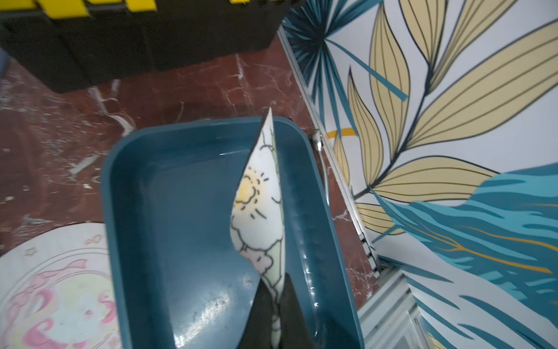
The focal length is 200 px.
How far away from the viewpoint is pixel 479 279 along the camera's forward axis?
0.29 metres

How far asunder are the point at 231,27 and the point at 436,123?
12.60 inches

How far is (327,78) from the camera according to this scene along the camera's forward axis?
1.350 ft

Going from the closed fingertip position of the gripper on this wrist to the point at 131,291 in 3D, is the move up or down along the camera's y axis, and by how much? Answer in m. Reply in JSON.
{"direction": "down", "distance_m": 0.060}

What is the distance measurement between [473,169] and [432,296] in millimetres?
251

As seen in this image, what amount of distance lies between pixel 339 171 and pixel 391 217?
0.13 m

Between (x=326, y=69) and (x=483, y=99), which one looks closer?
(x=483, y=99)

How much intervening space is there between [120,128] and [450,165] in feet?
1.51

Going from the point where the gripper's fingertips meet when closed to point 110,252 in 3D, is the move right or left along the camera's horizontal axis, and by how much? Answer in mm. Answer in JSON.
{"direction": "left", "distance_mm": 151}

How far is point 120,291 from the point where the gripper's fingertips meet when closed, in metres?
0.17

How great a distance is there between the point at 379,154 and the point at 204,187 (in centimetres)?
31.2

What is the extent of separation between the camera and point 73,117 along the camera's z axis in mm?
248

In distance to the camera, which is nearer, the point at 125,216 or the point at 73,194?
the point at 125,216

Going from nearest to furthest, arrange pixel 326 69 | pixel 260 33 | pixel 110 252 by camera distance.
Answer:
pixel 110 252
pixel 260 33
pixel 326 69

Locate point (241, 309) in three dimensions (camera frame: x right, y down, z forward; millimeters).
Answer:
(-45, 179, 272)

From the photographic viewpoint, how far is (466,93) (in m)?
0.24

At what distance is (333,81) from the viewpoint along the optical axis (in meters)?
0.40

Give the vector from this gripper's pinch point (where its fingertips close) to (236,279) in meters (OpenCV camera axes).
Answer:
(-0.053, 0.090, 0.180)

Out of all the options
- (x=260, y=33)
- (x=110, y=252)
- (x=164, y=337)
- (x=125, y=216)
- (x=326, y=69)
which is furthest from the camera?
(x=326, y=69)

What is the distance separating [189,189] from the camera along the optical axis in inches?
10.77

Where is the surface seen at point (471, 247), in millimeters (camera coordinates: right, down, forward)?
(291, 104, 288)

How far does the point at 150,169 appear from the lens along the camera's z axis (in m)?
0.26

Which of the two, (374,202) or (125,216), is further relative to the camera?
(374,202)

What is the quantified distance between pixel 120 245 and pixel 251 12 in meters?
0.32

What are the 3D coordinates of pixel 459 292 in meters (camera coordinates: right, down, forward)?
(0.307, 0.186, 0.323)

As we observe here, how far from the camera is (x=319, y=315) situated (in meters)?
0.31

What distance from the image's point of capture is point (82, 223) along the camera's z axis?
9.05 inches
